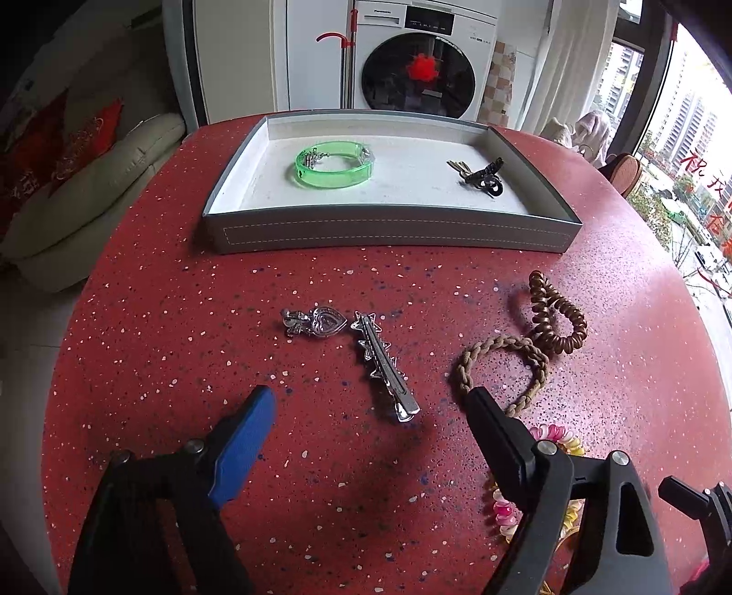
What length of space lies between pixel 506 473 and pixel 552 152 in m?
0.546

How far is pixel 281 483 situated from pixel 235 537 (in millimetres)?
39

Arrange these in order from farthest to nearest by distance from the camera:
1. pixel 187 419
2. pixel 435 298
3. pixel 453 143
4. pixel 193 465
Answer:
pixel 453 143, pixel 435 298, pixel 187 419, pixel 193 465

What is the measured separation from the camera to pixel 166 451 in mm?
109

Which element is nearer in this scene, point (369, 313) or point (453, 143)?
point (369, 313)

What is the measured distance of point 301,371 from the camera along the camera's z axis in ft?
0.463

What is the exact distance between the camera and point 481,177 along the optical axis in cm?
23.3

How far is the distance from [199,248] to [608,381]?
32.2cm

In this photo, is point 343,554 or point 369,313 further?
point 369,313

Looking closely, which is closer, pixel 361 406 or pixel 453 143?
pixel 361 406

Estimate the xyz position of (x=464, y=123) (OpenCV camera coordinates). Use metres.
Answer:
(0.124, -0.247, 0.291)

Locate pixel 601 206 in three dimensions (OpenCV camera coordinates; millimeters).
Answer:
(341, -157, 287)

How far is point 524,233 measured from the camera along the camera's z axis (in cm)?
18.7

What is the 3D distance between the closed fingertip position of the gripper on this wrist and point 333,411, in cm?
2.1

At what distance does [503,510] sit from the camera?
0.332 ft

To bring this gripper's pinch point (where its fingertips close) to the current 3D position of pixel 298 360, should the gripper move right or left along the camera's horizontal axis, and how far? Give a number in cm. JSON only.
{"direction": "left", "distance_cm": 3.7}

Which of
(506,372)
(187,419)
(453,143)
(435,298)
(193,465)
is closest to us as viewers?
(193,465)

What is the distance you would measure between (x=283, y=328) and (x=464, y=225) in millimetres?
135

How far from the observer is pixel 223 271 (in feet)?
0.575

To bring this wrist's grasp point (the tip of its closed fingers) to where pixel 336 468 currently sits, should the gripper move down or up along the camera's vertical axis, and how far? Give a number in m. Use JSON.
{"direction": "down", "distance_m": 0.037}

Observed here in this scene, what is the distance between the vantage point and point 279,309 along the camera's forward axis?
16.1 centimetres

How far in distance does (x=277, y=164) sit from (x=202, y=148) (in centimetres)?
16.7

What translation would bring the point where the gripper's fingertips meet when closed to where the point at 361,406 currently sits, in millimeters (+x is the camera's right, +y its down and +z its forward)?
(-4, 11, 3)

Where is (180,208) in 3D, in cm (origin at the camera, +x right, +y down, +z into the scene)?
(-18.5, -10.2, 21.8)

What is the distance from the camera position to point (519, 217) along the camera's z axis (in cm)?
17.3

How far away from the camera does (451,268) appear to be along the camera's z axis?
18.7cm

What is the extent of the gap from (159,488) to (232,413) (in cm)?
7.2
